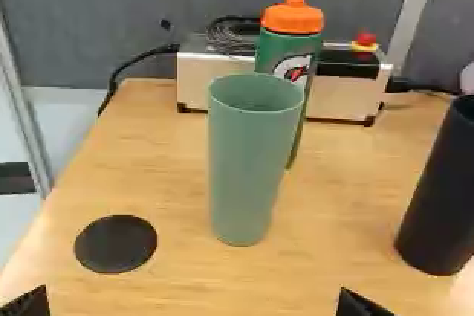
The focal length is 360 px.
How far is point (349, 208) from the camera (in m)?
0.470
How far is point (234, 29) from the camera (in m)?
0.707
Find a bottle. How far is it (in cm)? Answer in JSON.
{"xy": [291, 37], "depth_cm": 41.3}
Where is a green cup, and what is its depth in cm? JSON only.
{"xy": [246, 159], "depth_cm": 33.3}
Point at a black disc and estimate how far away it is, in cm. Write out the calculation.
Pixel: (116, 243)
Edges: (75, 244), (156, 244)
Size in the image = 156 - 75 = 81 px
Actual size ≈ 9.2 cm
Distance = focal length * actual size / size in the image = 360 * 9.2 / 81 = 40.9 cm
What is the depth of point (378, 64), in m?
0.580
